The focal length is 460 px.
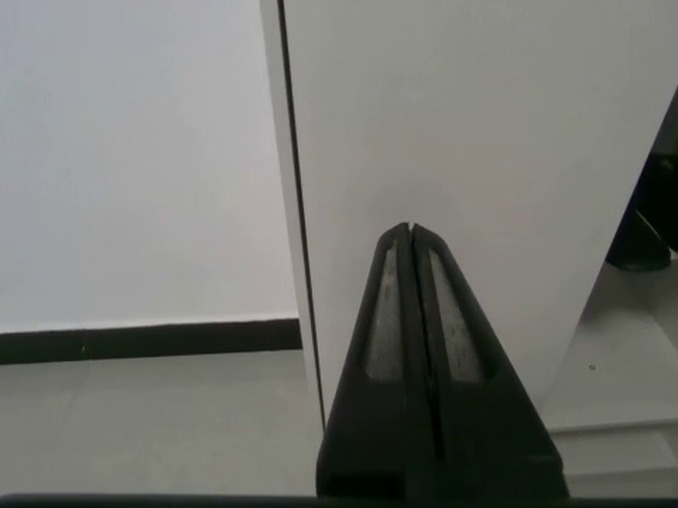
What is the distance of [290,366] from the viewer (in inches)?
32.57

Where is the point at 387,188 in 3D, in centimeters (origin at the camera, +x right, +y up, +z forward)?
(3.5, 4.6, 32.2)

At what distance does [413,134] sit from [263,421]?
23.63 inches

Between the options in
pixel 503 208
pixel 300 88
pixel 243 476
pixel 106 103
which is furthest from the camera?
pixel 243 476

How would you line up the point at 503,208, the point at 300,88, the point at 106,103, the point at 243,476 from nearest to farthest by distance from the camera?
the point at 300,88
the point at 503,208
the point at 106,103
the point at 243,476

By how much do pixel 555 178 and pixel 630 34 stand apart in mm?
101

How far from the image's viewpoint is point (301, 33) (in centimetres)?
25.5

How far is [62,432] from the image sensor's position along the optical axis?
764 millimetres

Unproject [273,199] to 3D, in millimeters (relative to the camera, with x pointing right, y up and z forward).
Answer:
(-94, 79, 673)

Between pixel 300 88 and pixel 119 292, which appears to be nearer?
pixel 300 88

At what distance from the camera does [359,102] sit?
0.282 metres

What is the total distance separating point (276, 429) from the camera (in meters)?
0.744

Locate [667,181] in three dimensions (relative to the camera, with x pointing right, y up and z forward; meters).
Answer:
(0.414, 0.092, 0.548)

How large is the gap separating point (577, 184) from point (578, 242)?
0.060 m

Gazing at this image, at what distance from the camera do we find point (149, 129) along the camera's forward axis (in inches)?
23.93

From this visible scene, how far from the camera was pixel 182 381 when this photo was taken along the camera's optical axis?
81.7 centimetres

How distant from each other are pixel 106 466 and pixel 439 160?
704 millimetres

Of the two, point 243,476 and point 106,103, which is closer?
point 106,103

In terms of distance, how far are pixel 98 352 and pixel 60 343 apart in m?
0.062

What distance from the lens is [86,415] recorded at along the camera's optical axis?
78.1 centimetres

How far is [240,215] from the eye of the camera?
2.265ft

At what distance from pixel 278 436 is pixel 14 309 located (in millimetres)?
485

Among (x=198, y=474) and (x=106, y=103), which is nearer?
(x=106, y=103)
